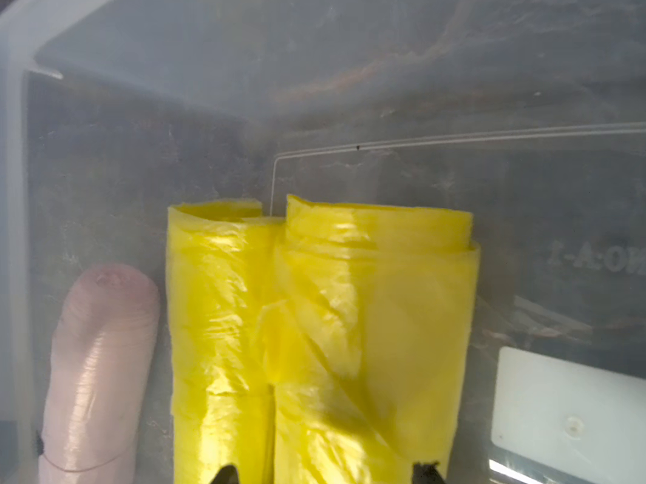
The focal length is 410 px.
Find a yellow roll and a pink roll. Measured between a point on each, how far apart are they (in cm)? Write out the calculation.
Yellow roll: pixel (370, 321), depth ≈ 9.7 cm
Pink roll: pixel (107, 329), depth ≈ 20.8 cm
Gap across the image ≈ 12.2 cm
Depth gap = 20.8 - 9.7 = 11.1 cm
Straight-line distance = √(gap across the image² + depth gap²) = √(12.2² + 11.1²) = 16.5 cm
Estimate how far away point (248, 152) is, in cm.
18.4
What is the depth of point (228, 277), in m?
0.128
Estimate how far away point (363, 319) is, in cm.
9.7
